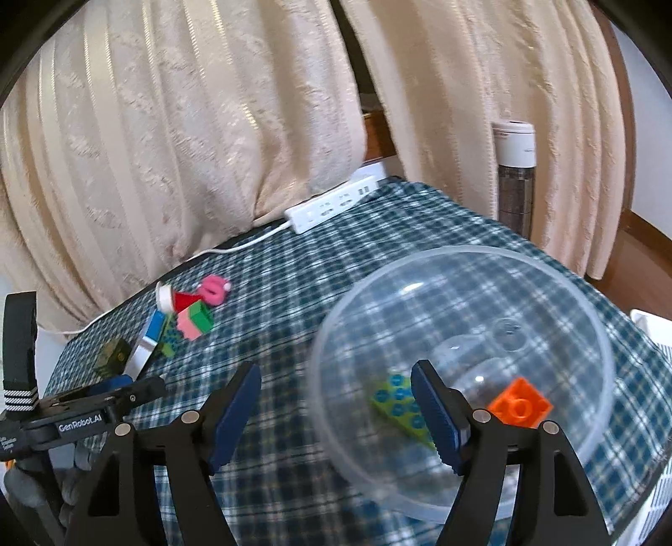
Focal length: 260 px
[request] Of the orange brick at (521, 403) and the bowl at (420, 294), is the latter farther from the camera?
[reply] yes
[request] Quick one: depth of the green brick at (395, 399) (mm)?
[reply] about 158 millimeters
[request] How far off is point (329, 129) from the green brick at (395, 399) (mm)?
[reply] about 385 millimeters
[request] the depth at point (377, 87) (mm)?
[reply] about 387 millimeters
[request] I'm trying to figure out if point (166, 160) or point (402, 469) is closer to the camera. Which?
[reply] point (402, 469)
[request] Point (275, 480) is how far from the camera (mm)?
[reply] about 146 millimeters
